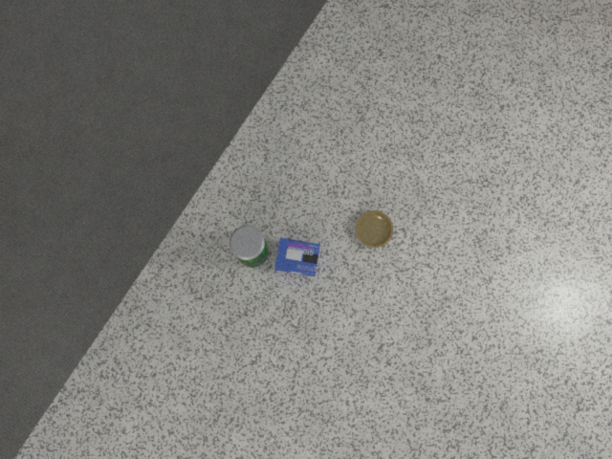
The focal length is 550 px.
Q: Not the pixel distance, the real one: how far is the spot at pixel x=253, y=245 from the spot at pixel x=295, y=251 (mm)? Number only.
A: 117
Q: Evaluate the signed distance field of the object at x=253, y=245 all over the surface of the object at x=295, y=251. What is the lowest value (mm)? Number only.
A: 19
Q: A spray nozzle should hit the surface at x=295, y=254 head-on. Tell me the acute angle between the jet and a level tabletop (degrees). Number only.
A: 90
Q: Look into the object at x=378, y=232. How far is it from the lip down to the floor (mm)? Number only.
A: 14
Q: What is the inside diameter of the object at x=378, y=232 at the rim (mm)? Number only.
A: 70
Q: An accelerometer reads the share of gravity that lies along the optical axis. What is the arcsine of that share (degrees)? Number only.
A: 79
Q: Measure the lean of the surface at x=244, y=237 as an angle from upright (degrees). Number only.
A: 90
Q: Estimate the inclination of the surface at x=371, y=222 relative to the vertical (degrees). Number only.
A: 88
